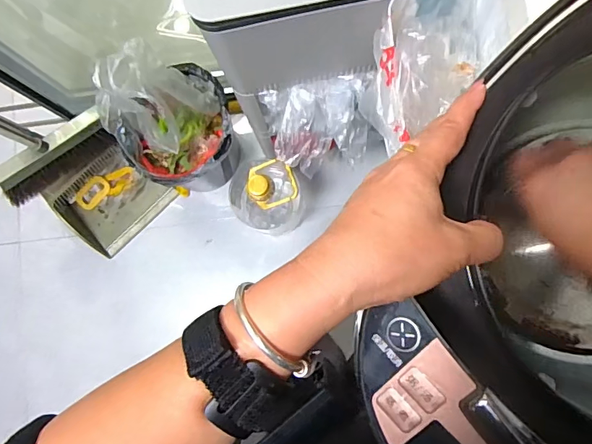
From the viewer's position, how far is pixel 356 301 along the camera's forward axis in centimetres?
21.5

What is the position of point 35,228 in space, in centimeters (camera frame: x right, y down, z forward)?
(-70.2, 1.8, 119.6)

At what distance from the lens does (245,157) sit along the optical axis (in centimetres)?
125.1

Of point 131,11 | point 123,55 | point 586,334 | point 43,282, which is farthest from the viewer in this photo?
point 43,282

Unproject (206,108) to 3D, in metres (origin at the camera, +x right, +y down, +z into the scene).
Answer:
(-0.187, -0.235, 0.944)

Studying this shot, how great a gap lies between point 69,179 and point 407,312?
3.596 ft

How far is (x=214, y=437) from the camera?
0.216 metres

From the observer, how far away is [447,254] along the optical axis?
0.220 metres

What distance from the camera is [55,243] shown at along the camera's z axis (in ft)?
4.214

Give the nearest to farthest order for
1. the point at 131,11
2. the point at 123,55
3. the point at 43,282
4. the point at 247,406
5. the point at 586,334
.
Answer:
the point at 247,406 → the point at 586,334 → the point at 123,55 → the point at 131,11 → the point at 43,282

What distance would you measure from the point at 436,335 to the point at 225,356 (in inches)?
4.21

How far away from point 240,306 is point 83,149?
1.004m

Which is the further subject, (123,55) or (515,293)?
(123,55)

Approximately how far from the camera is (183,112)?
0.998 m

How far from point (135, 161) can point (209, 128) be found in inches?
7.39

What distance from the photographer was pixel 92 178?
1.174 m

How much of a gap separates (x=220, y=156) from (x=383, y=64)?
566mm

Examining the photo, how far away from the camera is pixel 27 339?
59.60 inches

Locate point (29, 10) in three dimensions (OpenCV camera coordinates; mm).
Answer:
(-652, -517, 1086)

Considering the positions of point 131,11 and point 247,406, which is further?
point 131,11

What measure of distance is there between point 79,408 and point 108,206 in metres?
1.067

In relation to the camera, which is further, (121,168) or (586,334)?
(121,168)

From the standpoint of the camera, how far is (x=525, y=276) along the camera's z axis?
1.235ft
